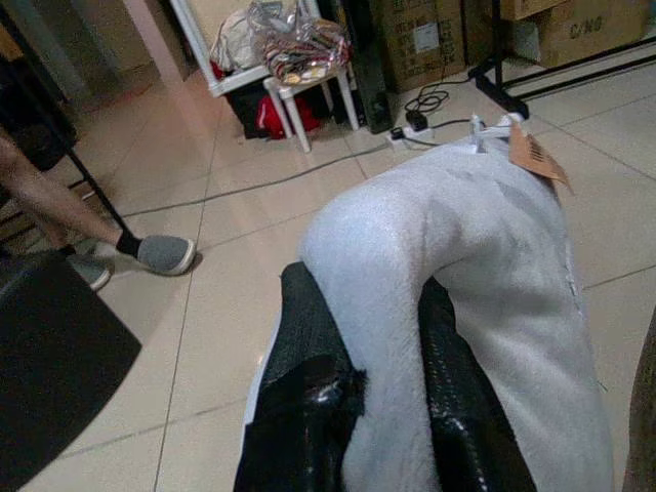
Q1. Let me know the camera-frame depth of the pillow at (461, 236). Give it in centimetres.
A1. 9.1

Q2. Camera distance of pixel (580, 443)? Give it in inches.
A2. 4.4

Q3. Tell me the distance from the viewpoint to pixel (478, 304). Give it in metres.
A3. 0.107

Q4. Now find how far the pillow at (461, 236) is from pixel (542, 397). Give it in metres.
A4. 0.055

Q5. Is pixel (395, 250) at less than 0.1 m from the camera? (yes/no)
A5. Yes

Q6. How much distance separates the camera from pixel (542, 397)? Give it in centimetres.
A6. 11.1

